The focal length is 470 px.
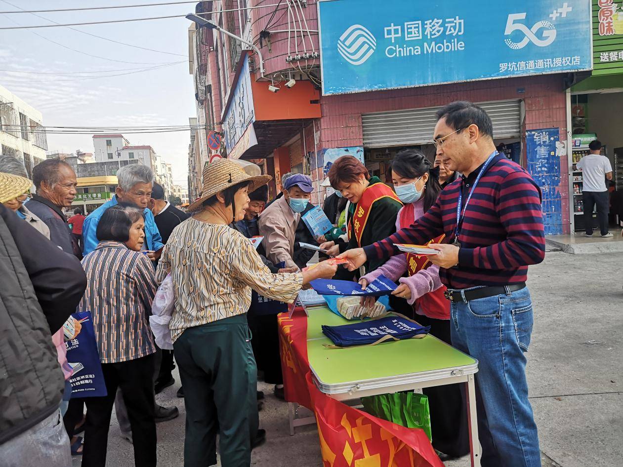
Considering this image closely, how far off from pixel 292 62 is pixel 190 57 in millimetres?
43026

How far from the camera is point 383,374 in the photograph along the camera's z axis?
2.03 metres

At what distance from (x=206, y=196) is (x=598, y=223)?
11159mm

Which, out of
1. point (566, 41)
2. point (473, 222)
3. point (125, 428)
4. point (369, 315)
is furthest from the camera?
point (566, 41)

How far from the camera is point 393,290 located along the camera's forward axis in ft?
8.67

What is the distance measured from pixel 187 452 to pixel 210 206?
4.48 ft

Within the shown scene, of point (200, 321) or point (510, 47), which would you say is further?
point (510, 47)

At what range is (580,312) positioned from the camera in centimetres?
548

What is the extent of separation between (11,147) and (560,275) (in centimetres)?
5022

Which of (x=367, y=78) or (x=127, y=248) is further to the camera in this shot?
(x=367, y=78)

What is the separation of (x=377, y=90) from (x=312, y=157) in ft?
7.67

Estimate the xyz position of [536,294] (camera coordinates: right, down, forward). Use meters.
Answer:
(3.09, 0.84, 6.43)

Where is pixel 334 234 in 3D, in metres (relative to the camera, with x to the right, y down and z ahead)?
(0.23, 0.01, 4.64)

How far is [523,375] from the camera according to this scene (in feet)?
6.88

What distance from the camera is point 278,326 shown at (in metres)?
3.97

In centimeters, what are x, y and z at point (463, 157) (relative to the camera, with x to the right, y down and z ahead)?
(70, -35, 217)

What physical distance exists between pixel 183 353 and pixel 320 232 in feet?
6.99

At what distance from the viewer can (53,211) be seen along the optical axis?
3709 mm

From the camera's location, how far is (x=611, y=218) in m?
12.4

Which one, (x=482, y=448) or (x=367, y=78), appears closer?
(x=482, y=448)

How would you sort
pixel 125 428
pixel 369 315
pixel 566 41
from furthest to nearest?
1. pixel 566 41
2. pixel 125 428
3. pixel 369 315

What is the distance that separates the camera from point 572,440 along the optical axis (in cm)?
297

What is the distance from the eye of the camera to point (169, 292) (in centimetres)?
253
